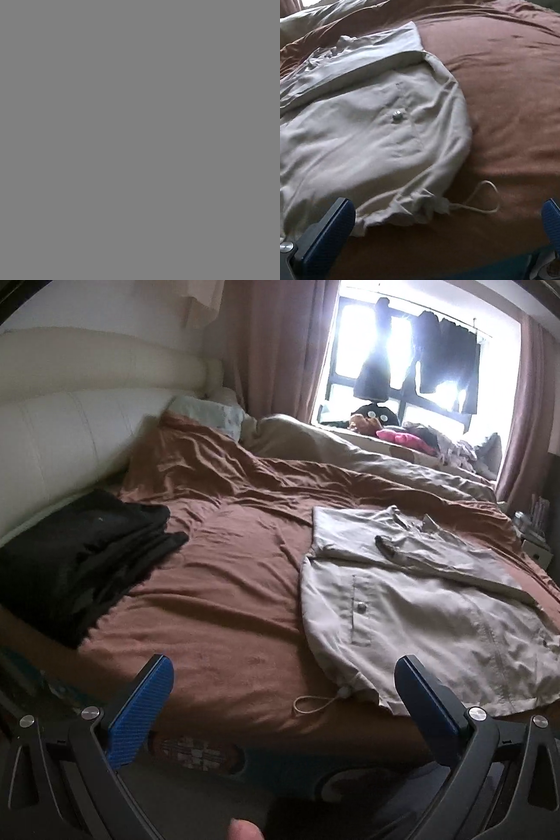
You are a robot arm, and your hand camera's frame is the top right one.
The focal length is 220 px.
How much distance separates the camera from the surface at (536, 235) in centimeters? Just the number.
16.1
Determine whether the surface at (326, 9) or the surface at (308, 254) is closer to the camera.
surface at (308, 254)
Need depth of the surface at (357, 27) from the camera. (in centimeters) Just the number.
78.4
How far into the scene is the surface at (389, 3), counting from the camera in centimeters? Just the number.
74.0
For this image, is the camera closer to the surface at (447, 196) or not, when compared with the surface at (301, 8)?
Yep.
Judging from the image, how far is the surface at (326, 9) from the surface at (301, 8) in centimeters? Just the number.
56.1
